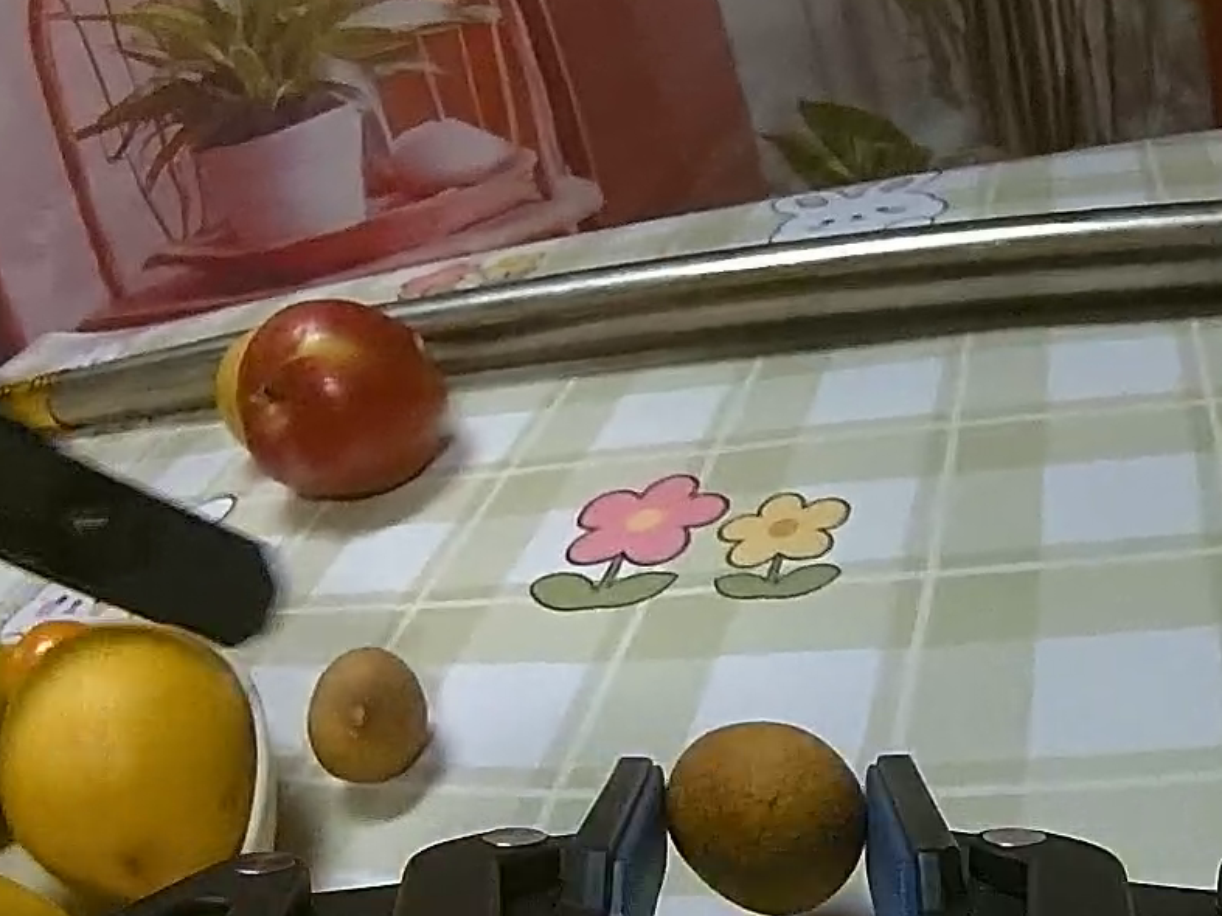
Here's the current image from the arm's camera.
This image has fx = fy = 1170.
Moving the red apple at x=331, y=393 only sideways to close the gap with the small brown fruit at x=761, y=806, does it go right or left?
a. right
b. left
a
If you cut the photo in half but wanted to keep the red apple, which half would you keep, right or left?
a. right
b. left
b
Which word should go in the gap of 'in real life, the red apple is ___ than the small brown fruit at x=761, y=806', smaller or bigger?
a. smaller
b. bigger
b
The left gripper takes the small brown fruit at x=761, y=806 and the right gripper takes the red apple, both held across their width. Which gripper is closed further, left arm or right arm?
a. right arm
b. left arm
b
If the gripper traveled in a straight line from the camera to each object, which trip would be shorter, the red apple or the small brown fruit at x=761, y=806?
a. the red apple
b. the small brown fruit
b
